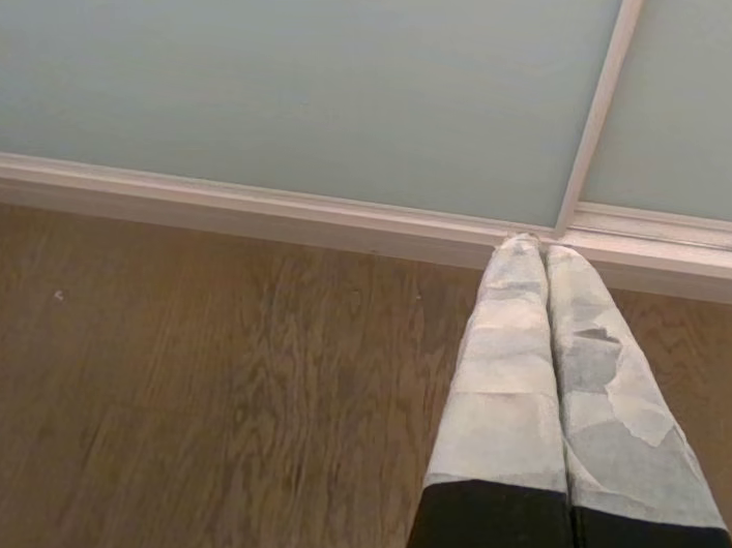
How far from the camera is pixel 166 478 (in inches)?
28.94

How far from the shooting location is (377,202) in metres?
0.778

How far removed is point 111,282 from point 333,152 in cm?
33.3

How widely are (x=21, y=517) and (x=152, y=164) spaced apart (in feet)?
1.299

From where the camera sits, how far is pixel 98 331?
823 mm

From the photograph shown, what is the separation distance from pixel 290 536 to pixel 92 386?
11.11 inches

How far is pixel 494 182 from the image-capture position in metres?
0.683

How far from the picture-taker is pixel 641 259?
2.383 feet

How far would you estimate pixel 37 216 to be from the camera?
905 mm

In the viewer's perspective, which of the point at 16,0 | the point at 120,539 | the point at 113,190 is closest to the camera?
the point at 16,0

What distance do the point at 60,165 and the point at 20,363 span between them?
232 mm

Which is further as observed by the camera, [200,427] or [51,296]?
[51,296]

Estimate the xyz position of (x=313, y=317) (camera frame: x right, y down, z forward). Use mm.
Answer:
(-58, 53, 809)

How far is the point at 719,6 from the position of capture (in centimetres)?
44.5

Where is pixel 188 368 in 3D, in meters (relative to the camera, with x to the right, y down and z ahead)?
(-0.194, 0.108, 0.791)

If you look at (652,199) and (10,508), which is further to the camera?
(10,508)

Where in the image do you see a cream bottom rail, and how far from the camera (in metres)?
[226, 198], 0.817 metres

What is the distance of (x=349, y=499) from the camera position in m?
0.707
